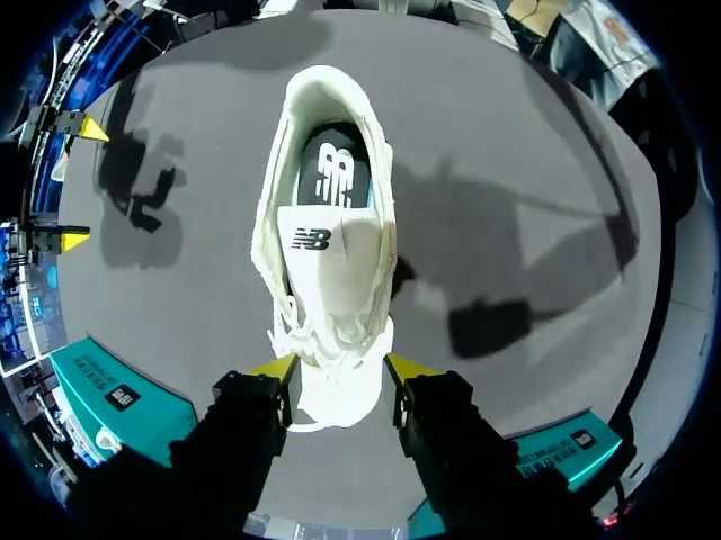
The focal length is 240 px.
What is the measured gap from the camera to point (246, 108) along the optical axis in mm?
212

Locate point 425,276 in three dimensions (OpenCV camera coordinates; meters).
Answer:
(0.071, 0.007, 0.226)

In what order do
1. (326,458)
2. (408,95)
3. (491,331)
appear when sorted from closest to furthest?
(408,95), (491,331), (326,458)

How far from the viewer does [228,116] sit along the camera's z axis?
0.699 ft

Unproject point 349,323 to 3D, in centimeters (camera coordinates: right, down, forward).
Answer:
(-0.2, 3.4, 14.9)

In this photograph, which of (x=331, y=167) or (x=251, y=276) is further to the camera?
(x=251, y=276)

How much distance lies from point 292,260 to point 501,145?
0.254 m

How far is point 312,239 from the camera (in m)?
0.138

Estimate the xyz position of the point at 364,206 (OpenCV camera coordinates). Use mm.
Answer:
(9, -49, 182)

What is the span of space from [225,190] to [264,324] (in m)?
0.152

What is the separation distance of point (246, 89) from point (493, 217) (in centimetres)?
32.4

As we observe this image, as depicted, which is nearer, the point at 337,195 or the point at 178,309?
the point at 337,195

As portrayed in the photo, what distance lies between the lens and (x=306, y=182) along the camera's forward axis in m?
0.178

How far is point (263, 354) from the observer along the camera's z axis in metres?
0.243

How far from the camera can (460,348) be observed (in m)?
0.233

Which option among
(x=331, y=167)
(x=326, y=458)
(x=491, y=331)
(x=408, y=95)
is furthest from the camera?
(x=326, y=458)

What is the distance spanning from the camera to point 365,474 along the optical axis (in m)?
0.261

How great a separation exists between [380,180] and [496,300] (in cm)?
19.1

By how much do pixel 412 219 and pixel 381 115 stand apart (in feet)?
0.380

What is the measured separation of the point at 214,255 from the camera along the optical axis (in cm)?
23.2

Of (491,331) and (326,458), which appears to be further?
(326,458)

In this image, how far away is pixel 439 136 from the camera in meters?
0.208

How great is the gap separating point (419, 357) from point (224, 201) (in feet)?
0.881
